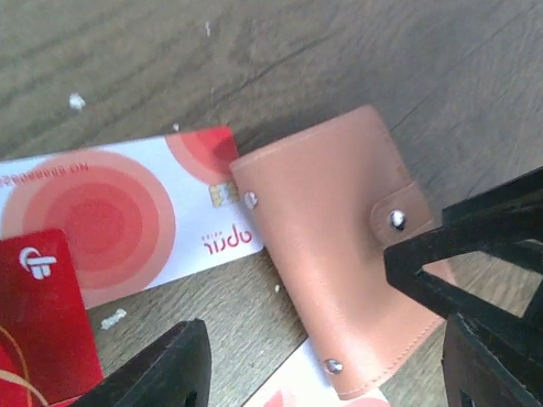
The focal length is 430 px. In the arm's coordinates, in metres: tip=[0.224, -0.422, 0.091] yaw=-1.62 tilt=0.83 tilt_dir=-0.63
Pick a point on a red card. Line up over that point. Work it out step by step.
Red card: at (32, 354)
Spot straight below the gripper: (216, 323)
Offset right in the image ~ -0.059 m
Offset up in the image ~ -0.007 m
Image right, in the arm's axes = (cos(yaw), sin(yaw)) = (cos(-1.62), sin(-1.62)) = (-0.049, -0.999)
Image up, in the arm's axes = (-sin(yaw), cos(yaw)) = (0.999, -0.049)
Move = offset right * image right + offset up * image up = -0.059 * (-0.049, -0.999) + (-0.007) * (0.999, -0.049) = (-0.004, 0.059) m
New position = tip + move = (0.224, -0.422) + (-0.004, 0.059) = (0.220, -0.363) m
Distance to move = sqrt((-0.004)**2 + 0.059**2) = 0.059 m
Lined up before moving (within 0.02 m)? 0.059 >= 0.02, so no
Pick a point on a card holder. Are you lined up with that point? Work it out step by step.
Card holder: at (332, 195)
Spot straight below the gripper: (216, 323)
Offset right in the image ~ 0.040 m
Offset up in the image ~ 0.050 m
Image right, in the arm's axes = (cos(yaw), sin(yaw)) = (cos(-1.62), sin(-1.62)) = (-0.049, -0.999)
Image up, in the arm's axes = (-sin(yaw), cos(yaw)) = (0.999, -0.049)
Move = offset right * image right + offset up * image up = 0.040 * (-0.049, -0.999) + 0.050 * (0.999, -0.049) = (0.048, -0.042) m
New position = tip + move = (0.224, -0.422) + (0.048, -0.042) = (0.272, -0.464) m
Distance to move = sqrt(0.048**2 + (-0.042)**2) = 0.064 m
Lined up (within 0.02 m)? 0.064 >= 0.02, so no
